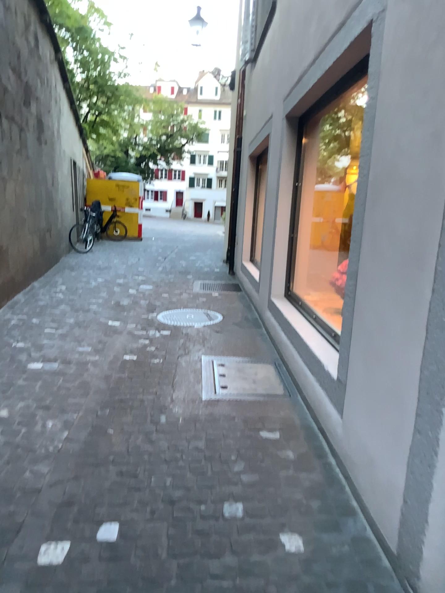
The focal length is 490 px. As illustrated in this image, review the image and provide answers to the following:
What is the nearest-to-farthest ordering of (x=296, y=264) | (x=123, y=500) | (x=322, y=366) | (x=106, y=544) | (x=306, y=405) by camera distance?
(x=106, y=544), (x=123, y=500), (x=322, y=366), (x=306, y=405), (x=296, y=264)

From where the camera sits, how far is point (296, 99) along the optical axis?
382 cm

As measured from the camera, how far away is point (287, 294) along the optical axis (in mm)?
4879

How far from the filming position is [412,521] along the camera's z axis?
1.56m

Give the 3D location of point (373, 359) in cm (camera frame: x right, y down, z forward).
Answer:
(61, 28, 198)

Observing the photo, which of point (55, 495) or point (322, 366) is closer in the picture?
point (55, 495)

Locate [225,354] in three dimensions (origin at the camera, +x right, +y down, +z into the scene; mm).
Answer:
(26, 535, 4082)

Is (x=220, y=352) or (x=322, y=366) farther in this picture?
(x=220, y=352)

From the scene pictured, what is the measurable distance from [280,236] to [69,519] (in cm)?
352

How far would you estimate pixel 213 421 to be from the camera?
281 cm

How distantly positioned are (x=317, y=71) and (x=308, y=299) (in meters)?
1.84

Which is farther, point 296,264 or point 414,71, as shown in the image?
point 296,264

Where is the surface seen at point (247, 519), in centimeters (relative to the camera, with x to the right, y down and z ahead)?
(11, 91, 196)

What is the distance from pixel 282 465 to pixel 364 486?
0.46 meters

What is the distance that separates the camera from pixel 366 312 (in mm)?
2092

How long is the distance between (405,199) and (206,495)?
57.1 inches

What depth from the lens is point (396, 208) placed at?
72.0 inches

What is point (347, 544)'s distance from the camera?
182 cm

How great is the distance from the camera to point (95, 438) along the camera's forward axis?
2613 millimetres

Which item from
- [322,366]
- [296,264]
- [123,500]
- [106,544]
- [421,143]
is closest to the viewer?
[421,143]

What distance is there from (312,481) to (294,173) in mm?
3147

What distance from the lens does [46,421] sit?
2773mm

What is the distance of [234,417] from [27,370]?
62.7 inches
